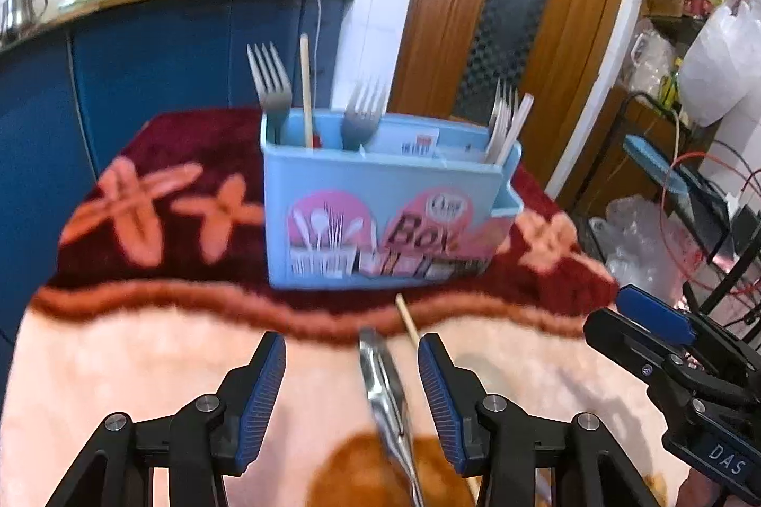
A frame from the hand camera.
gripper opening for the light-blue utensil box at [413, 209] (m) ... 0.12
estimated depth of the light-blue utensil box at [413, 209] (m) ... 0.19
